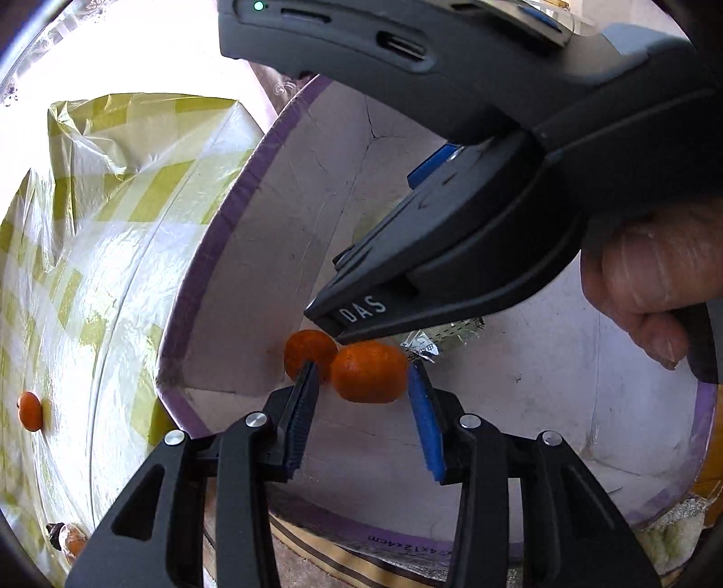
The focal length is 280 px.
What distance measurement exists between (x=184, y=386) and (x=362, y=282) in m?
0.094

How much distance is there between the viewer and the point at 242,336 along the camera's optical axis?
14.4 centimetres

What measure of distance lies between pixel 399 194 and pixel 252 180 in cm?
14.7

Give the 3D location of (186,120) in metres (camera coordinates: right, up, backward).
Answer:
(-0.151, 0.154, -0.166)

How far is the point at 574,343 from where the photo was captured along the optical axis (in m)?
0.164

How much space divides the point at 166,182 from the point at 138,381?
0.147 m

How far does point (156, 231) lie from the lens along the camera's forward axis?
0.138 metres

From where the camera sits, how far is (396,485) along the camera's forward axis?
0.156 meters

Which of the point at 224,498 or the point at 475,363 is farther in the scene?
the point at 475,363

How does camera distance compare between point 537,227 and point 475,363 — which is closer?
point 537,227

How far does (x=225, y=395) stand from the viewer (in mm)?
130

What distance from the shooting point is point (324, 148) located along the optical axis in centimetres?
19.4

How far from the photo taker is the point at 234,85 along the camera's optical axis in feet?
2.264

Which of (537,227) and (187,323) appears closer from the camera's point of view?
(537,227)

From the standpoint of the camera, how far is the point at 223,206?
11.7cm

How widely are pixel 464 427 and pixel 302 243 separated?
0.163 metres

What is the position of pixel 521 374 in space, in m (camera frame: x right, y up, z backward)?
(0.110, -0.052, -0.167)
